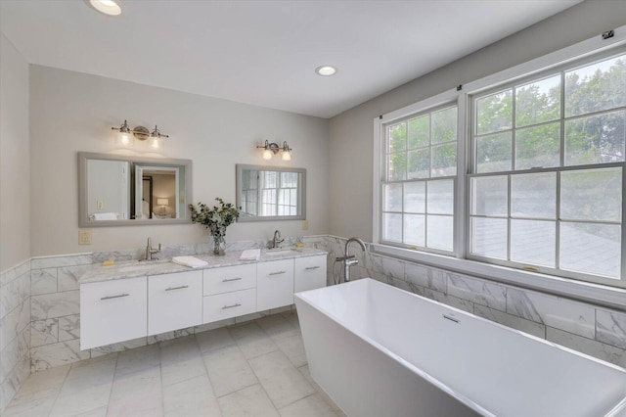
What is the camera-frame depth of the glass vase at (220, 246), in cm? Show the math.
Edge pixels: (219, 235), (219, 255)
True span parallel to the image plane ≈ 22.4 cm
Span in pixels = 255 - 235 = 20 px
Focal length ≈ 270 px
Distance = focal length * true span / span in pixels = 270 * 22.4 / 20 = 302.4 cm
